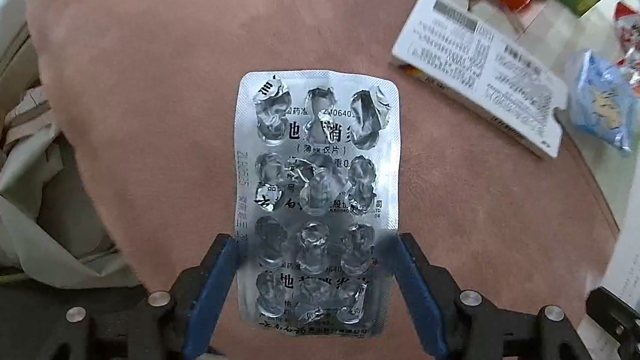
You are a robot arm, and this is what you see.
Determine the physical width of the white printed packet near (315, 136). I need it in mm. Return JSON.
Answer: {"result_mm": 65}
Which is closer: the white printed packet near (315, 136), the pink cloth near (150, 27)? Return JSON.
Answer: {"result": "white printed packet"}
